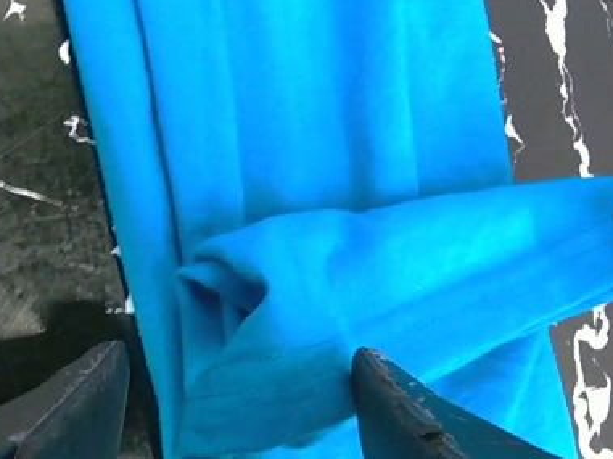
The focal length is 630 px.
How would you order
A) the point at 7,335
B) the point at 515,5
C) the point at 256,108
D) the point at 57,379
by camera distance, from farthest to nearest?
1. the point at 515,5
2. the point at 256,108
3. the point at 7,335
4. the point at 57,379

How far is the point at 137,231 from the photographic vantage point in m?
0.164

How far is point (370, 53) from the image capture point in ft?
0.641

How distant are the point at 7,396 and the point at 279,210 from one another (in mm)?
90

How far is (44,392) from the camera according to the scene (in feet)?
0.338

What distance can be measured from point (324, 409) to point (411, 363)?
28 millimetres

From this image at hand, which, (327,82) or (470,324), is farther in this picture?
(327,82)

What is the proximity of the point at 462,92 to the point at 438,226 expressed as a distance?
0.208 ft

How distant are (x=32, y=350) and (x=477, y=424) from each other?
118 mm

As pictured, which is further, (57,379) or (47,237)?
(47,237)

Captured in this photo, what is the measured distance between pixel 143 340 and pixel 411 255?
75 mm

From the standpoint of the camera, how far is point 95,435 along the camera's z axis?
115 mm

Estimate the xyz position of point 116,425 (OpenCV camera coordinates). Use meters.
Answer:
(-0.042, 0.043, 0.133)

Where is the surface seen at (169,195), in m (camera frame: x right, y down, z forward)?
(-0.037, -0.009, 0.168)

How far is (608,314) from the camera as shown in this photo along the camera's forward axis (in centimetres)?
27.3

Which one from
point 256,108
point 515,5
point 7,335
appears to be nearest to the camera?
point 7,335

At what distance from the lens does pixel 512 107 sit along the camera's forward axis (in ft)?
0.835

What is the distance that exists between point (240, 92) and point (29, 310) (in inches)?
3.31

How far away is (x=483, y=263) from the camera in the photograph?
0.595 ft

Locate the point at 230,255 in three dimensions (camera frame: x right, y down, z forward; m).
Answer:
(-0.019, 0.007, 0.156)

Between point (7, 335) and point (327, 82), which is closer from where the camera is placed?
point (7, 335)

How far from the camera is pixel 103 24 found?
165 millimetres

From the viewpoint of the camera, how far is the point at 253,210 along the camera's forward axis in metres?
0.178
